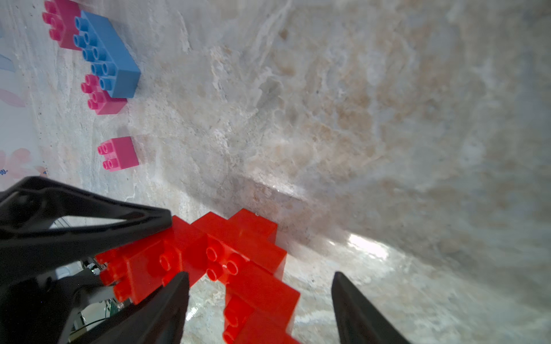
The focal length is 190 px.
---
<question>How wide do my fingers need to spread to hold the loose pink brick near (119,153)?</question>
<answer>about 3.2cm</answer>
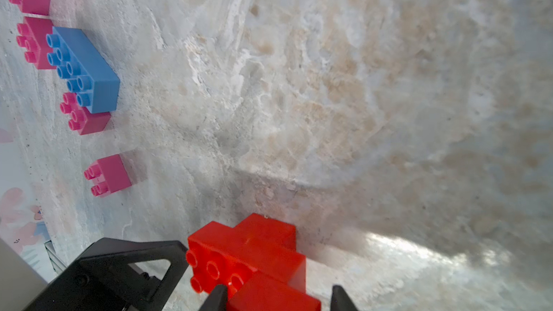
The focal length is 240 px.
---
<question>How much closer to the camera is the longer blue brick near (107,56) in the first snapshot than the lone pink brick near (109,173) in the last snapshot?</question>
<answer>5.7cm</answer>
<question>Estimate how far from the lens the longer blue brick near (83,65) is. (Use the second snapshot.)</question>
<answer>about 18.2cm</answer>
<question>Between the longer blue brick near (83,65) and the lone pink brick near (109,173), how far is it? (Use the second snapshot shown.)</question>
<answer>about 8.8cm</answer>
